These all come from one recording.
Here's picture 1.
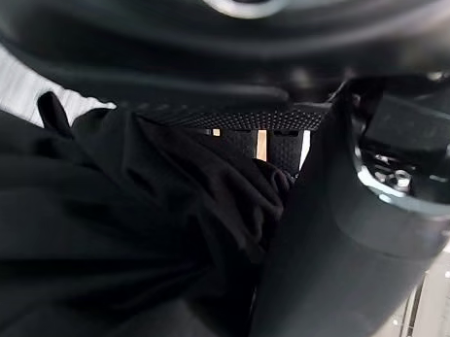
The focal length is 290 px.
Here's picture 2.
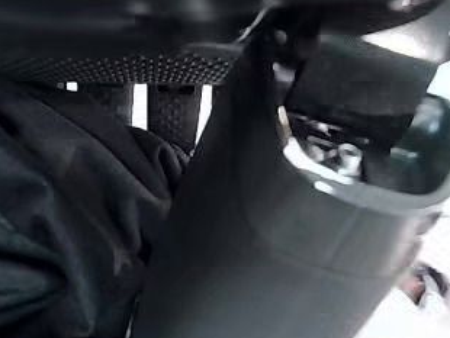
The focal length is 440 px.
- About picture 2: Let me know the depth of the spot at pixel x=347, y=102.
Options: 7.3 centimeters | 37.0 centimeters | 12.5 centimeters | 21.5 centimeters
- 7.3 centimeters
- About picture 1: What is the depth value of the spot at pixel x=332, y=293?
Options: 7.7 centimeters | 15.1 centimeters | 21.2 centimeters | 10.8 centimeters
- 7.7 centimeters
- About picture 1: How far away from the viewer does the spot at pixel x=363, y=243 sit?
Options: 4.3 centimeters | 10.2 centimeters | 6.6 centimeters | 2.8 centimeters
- 6.6 centimeters
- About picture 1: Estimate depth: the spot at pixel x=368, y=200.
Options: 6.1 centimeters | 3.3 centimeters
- 6.1 centimeters
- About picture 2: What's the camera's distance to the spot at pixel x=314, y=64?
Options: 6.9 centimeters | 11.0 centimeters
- 6.9 centimeters
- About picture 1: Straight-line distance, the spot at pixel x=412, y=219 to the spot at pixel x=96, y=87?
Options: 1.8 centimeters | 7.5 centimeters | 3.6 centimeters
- 7.5 centimeters
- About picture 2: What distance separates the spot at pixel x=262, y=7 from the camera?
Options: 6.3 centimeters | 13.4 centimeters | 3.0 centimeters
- 6.3 centimeters
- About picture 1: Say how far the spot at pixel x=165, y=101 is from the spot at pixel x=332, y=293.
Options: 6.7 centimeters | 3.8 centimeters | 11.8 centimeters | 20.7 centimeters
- 6.7 centimeters
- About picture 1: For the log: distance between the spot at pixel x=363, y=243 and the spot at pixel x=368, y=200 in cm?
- 1.2 centimeters
